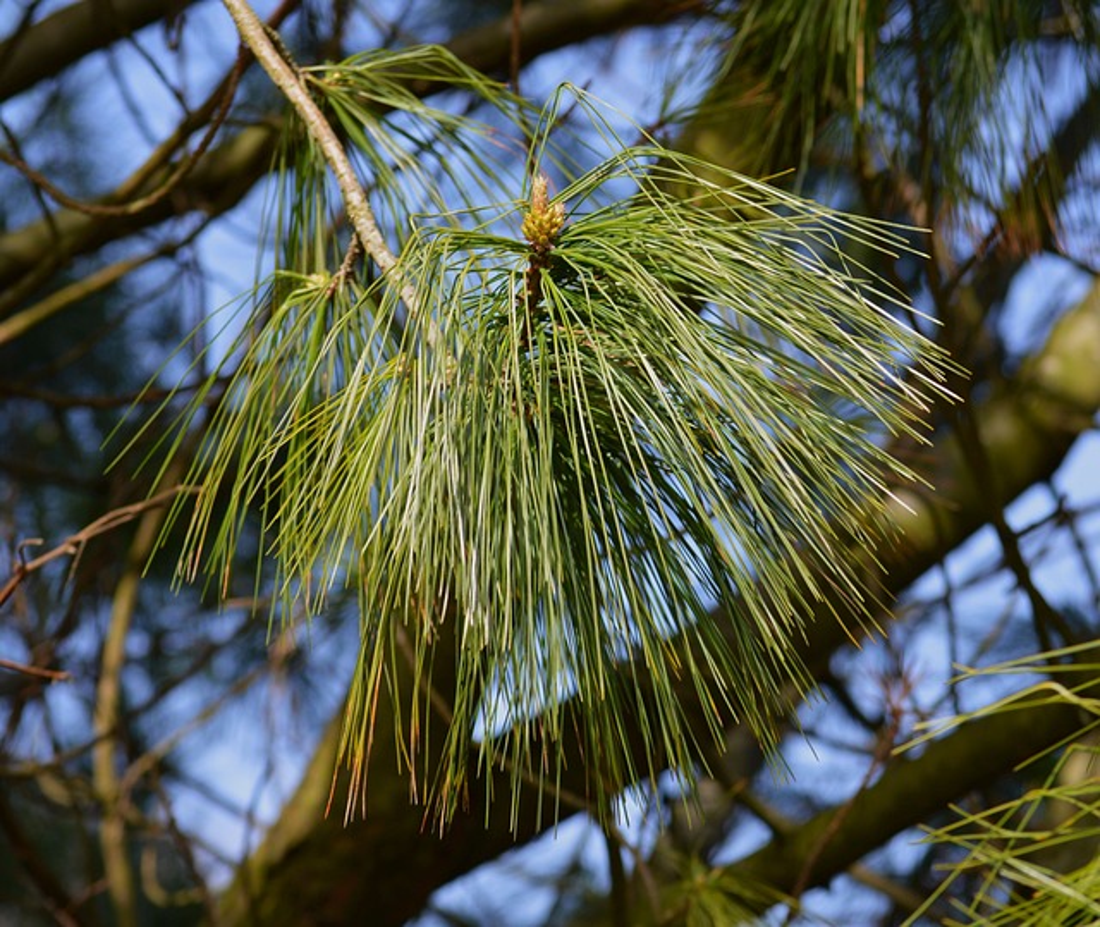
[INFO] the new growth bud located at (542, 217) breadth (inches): 0.5
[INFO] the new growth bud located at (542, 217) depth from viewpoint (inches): 25.4
